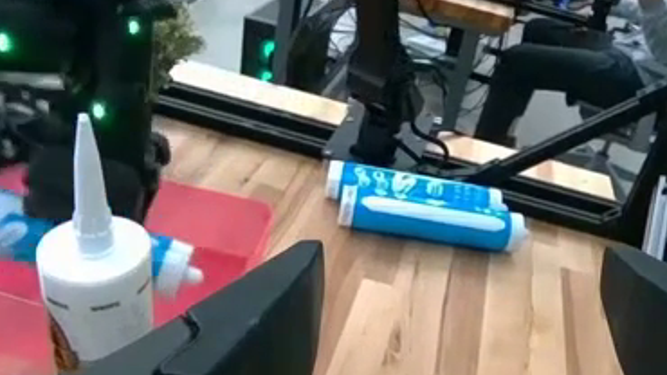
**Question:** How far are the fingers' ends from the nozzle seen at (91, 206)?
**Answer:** 220 millimetres

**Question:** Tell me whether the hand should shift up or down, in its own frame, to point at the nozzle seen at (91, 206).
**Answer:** down

